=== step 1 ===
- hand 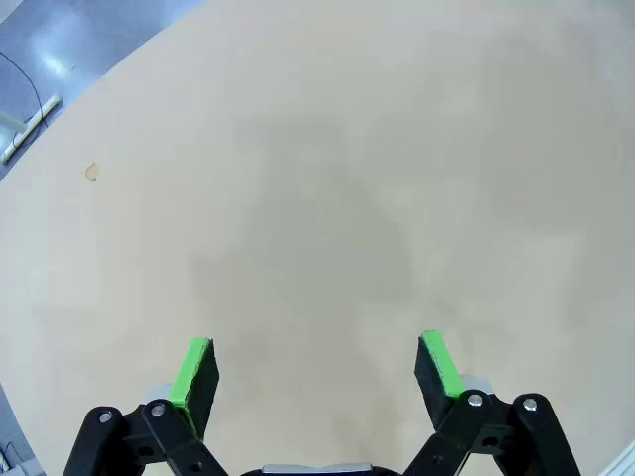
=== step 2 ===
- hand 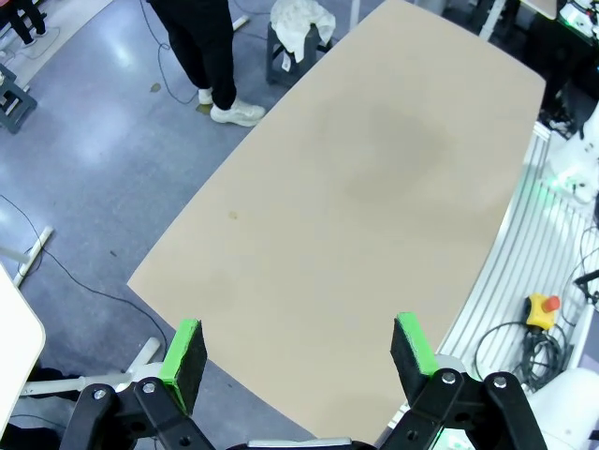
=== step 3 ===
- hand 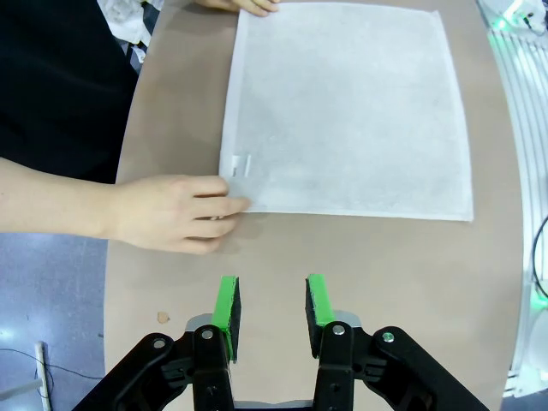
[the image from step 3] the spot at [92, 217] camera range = 30 cm.
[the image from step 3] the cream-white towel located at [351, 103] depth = 40 cm.
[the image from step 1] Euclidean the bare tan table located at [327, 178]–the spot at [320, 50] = 12 cm.
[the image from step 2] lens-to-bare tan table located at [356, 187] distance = 72 cm.
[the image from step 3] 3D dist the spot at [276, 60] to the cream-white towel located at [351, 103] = 13 cm.
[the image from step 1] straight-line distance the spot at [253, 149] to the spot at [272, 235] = 7 cm.
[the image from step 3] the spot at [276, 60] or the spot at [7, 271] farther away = The spot at [7, 271].
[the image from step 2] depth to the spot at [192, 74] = 165 cm.
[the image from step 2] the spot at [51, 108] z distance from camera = 204 cm.
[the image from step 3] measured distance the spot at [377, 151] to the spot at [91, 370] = 170 cm.
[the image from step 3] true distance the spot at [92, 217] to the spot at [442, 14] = 61 cm.
